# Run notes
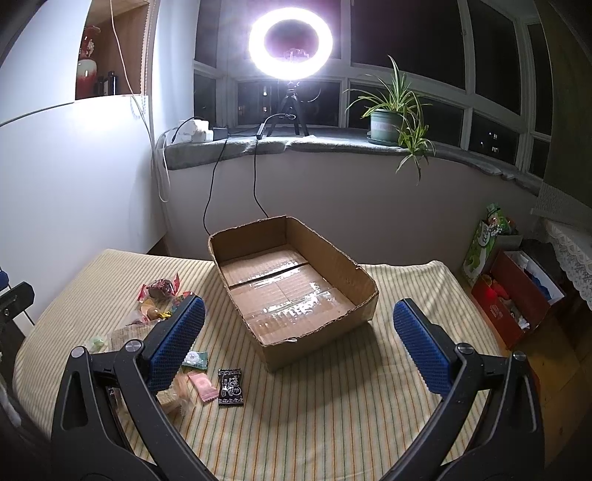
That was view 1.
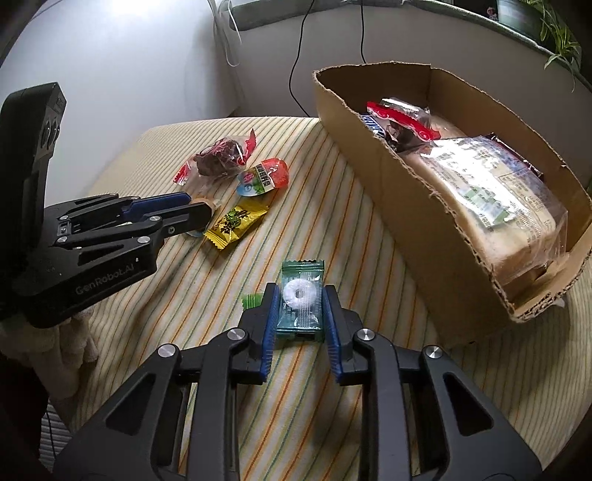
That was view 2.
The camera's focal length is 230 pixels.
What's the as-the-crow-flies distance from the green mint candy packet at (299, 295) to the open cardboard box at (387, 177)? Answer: 78 millimetres
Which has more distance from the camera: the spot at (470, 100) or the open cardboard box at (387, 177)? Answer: the spot at (470, 100)
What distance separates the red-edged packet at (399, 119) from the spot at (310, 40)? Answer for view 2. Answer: 418 millimetres
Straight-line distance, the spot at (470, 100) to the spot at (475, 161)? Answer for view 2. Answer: 133 millimetres
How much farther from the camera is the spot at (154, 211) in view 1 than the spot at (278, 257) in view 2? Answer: 532 millimetres
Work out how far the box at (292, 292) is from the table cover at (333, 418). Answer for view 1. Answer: 202 millimetres
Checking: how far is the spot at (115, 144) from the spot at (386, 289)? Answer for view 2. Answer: 473 millimetres
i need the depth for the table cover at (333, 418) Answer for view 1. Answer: 176 millimetres
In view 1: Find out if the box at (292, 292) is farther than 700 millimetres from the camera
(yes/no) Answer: no
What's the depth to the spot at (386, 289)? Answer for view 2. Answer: 122 millimetres
